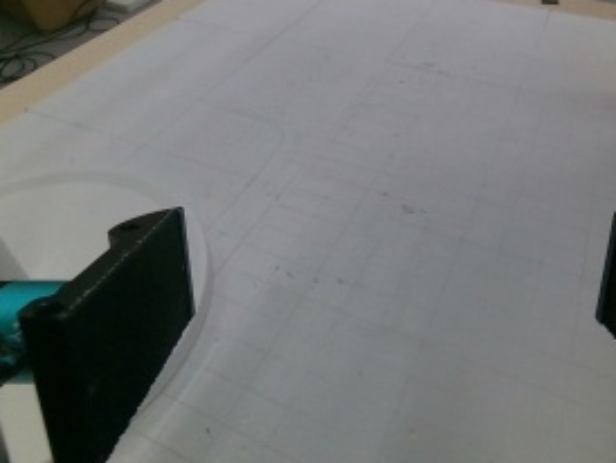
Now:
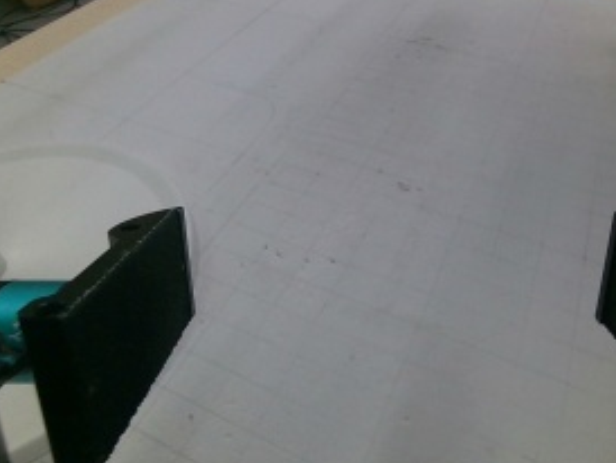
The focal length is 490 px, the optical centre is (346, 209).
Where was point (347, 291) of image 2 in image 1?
[354, 310]
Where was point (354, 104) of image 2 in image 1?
[359, 129]
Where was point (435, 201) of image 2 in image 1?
[438, 222]
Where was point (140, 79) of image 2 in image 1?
[155, 107]
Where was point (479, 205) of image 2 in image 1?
[481, 226]
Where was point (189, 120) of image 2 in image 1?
[203, 146]
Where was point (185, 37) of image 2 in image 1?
[198, 65]
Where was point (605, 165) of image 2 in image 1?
[602, 186]
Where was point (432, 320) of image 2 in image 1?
[436, 337]
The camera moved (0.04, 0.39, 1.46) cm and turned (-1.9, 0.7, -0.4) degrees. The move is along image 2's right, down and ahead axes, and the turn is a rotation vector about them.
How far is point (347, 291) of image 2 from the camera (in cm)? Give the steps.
Match in image 1: (354, 310)
Lens distortion: small
With the camera's turn undone = (354, 310) rotated by (1.9, -0.7, 0.4) degrees = (347, 293)
Parallax in y = 293 − 291 = 2 px, too small to triangulate
Depth ≈ 25.8 cm
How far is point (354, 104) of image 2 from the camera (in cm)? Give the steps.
Match in image 1: (359, 129)
Lens distortion: small
With the camera's turn undone = (359, 129) rotated by (1.9, -0.7, 0.4) degrees = (354, 112)
Parallax in y = 112 − 104 = 8 px, too small to triangulate
Depth ≈ 37.9 cm
